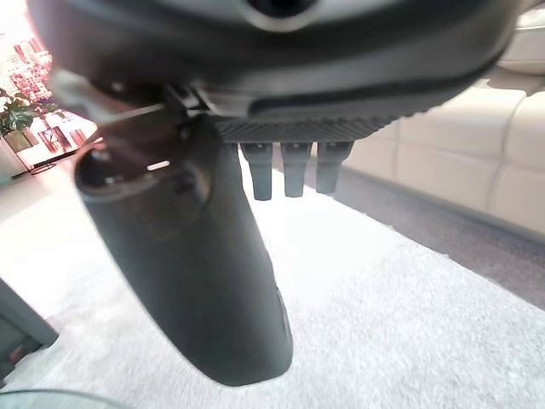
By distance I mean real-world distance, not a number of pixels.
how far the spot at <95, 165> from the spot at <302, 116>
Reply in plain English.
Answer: My estimate is 4.6cm.
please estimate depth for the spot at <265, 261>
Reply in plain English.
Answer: Looks like 7.9cm.
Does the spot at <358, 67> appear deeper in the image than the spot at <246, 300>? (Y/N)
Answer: N.
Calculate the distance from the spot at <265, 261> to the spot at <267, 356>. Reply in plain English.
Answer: Roughly 3.1cm in a straight line.
